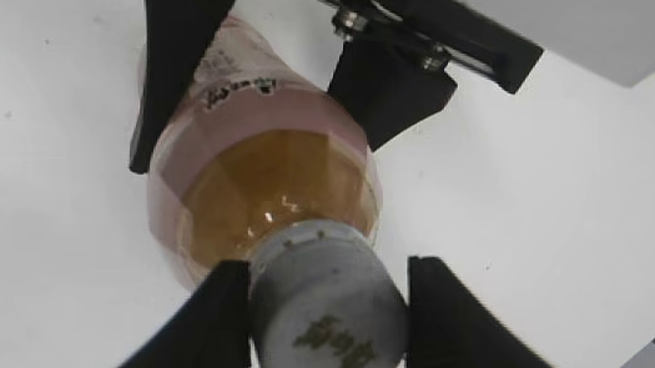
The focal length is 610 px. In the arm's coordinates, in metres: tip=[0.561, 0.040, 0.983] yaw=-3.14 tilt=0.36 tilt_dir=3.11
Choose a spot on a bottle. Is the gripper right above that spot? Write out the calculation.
Bottle: at (272, 169)
Going straight down, the gripper lands at: (330, 306)
Offset right in the picture ~ -0.004 m
Offset up in the picture ~ 0.020 m
Picture right, in the arm's axes = (cos(yaw), sin(yaw)) = (cos(-3.14), sin(-3.14)) = (-1.000, -0.002)
Picture up, in the arm's axes = (-sin(yaw), cos(yaw)) = (0.002, -1.000)
Move = offset right * picture right + offset up * picture up = -0.004 * (-1.000, -0.002) + 0.020 * (0.002, -1.000) = (0.004, -0.020) m
Goal = tip + move = (0.561, 0.040) + (0.004, -0.020) = (0.565, 0.020) m
Length of the move = sqrt(0.004**2 + (-0.020)**2) = 0.02040 m
Lined up (within 0.02 m)? 0.02040 >= 0.02, so no
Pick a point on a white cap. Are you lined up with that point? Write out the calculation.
White cap: at (329, 332)
Going straight down, the gripper lands at: (330, 306)
Offset right in the picture ~ -0.006 m
Offset up in the picture ~ 0.005 m (measured in the arm's xy plane; from this camera angle, the point appears below the landing spot)
Picture right, in the arm's axes = (cos(yaw), sin(yaw)) = (cos(-3.14), sin(-3.14)) = (-1.000, -0.002)
Picture up, in the arm's axes = (-sin(yaw), cos(yaw)) = (0.002, -1.000)
Move = offset right * picture right + offset up * picture up = -0.006 * (-1.000, -0.002) + 0.005 * (0.002, -1.000) = (0.006, -0.005) m
Goal = tip + move = (0.561, 0.040) + (0.006, -0.005) = (0.567, 0.035) m
Length of the move = sqrt(0.006**2 + (-0.005)**2) = 0.008 m
Lined up (within 0.02 m)? 0.008 < 0.02, so yes
